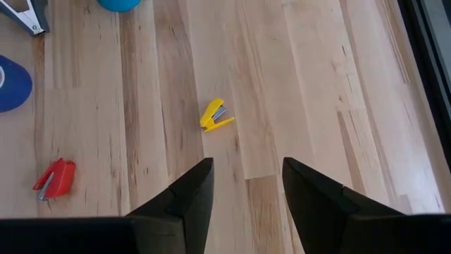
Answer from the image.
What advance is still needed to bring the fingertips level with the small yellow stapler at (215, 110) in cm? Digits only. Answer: 16.1
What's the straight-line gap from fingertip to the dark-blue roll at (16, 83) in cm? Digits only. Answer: 28.8
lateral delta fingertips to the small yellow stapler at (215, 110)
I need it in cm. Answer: left: 2.8
